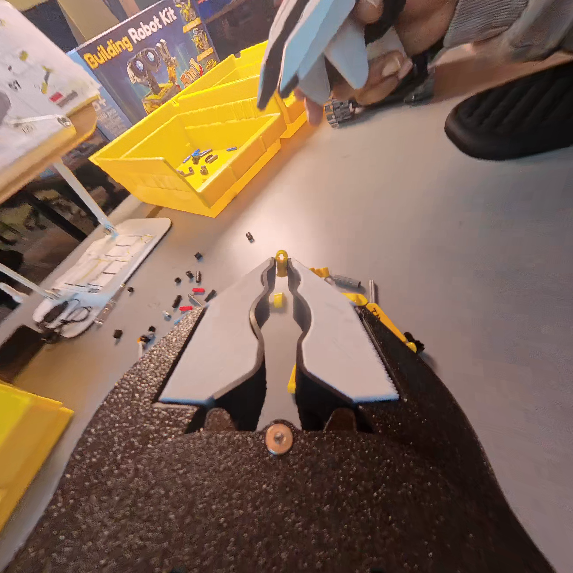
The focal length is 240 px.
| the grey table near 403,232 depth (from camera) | 0.228 m |
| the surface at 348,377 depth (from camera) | 0.070 m |
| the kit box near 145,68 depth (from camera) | 0.491 m |
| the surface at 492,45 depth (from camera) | 0.221 m |
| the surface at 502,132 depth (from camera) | 0.232 m |
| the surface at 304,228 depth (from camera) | 0.283 m |
